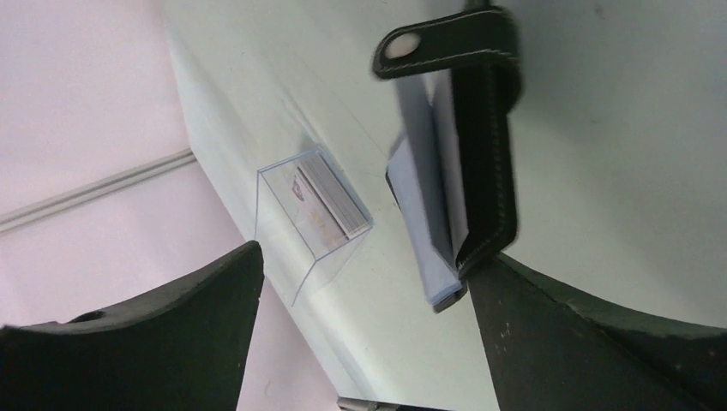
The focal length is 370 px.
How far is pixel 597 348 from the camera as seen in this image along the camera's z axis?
6.6 centimetres

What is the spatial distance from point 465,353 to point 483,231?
228 mm

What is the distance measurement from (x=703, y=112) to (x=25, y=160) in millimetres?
937

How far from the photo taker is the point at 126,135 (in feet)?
2.54

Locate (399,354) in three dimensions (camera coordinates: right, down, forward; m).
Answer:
(0.037, 0.166, 0.412)

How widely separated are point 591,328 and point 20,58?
29.67 inches

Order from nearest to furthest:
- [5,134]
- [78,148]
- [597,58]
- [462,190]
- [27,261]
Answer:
[462,190]
[597,58]
[5,134]
[78,148]
[27,261]

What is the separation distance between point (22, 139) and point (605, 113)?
0.86 m

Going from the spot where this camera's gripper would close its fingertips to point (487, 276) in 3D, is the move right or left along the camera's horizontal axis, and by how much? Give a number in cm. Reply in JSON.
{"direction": "right", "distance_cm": 4.2}

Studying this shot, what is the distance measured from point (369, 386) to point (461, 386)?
28.8cm

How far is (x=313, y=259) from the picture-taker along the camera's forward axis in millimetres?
510

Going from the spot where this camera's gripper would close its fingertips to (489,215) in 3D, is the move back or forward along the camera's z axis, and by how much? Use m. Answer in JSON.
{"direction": "back", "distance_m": 0.050}

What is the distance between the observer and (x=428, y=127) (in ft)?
0.41

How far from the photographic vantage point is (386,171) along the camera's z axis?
0.27m

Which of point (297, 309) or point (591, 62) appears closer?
point (591, 62)

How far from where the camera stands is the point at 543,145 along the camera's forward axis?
6.37 inches

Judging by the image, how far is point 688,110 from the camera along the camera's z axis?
117 mm

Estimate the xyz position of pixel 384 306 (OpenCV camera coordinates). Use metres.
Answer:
(0.019, 0.105, 0.387)

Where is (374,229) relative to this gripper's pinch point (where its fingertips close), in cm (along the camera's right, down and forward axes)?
(0.7, 0.2, 17.9)

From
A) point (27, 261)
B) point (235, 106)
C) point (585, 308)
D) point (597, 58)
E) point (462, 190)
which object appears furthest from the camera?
point (27, 261)

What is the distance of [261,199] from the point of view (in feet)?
1.93

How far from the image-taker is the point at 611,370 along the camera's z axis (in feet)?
0.20

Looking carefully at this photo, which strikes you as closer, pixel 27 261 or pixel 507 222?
pixel 507 222

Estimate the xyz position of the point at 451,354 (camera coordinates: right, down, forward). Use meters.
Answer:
(0.073, 0.127, 0.316)

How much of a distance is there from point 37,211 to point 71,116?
0.30m

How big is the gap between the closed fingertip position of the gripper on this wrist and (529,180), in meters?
0.09

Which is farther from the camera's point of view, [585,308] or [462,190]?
[462,190]
